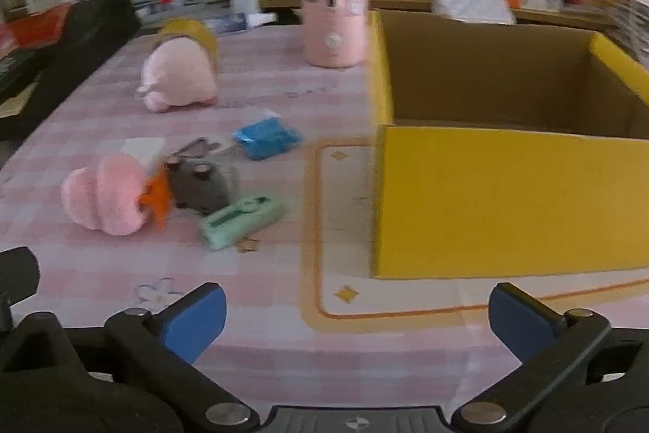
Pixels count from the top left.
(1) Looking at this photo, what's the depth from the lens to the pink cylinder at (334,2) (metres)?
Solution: 0.497 metres
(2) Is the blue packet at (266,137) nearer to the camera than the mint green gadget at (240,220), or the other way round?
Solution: the mint green gadget
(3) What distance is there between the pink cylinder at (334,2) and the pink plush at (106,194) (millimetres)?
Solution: 351 millimetres
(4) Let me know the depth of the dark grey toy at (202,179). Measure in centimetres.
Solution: 31.0 centimetres
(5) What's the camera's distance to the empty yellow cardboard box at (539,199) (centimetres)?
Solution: 24.6 centimetres
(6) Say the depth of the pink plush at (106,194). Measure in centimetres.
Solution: 28.2 centimetres
